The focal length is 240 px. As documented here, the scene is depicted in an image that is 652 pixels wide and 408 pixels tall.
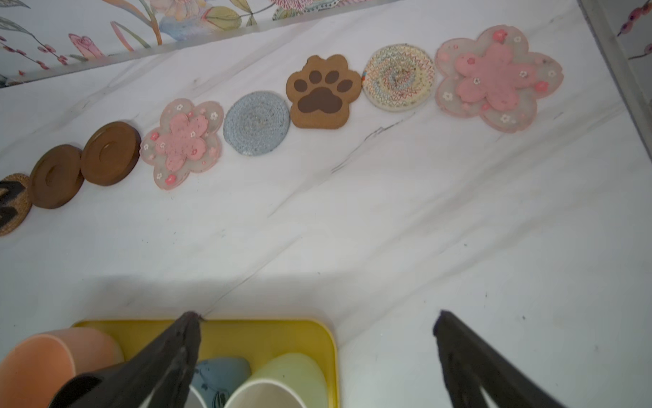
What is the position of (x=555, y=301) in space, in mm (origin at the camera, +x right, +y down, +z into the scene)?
(239, 95, 269)

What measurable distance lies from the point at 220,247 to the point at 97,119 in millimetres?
362

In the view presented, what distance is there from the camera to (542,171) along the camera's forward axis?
29.6cm

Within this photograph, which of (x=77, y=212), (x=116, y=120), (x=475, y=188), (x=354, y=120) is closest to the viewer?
(x=475, y=188)

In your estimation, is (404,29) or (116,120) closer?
(404,29)

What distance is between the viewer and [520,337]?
0.876 ft

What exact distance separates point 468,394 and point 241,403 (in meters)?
0.20

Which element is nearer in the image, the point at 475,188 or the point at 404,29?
the point at 475,188

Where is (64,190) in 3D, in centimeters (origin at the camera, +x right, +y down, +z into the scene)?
(-44.4, -2.1, 38.4)

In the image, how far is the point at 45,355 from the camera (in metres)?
0.28

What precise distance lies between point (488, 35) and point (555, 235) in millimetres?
267

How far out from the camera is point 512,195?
0.30m

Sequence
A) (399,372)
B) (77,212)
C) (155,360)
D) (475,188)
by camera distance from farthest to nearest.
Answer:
(77,212) → (475,188) → (399,372) → (155,360)

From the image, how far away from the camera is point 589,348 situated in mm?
258

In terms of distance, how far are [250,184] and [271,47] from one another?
234 mm

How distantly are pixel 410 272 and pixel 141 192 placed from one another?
416mm

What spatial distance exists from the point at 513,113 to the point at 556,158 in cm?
6.9

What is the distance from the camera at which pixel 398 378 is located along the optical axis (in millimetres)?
274

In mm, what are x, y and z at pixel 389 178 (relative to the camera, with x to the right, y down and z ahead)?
(83, -32, 321)

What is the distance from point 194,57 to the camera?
421mm

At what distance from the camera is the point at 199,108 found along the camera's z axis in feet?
1.28

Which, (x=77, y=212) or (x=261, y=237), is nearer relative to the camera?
(x=261, y=237)

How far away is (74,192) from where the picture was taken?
0.39 meters
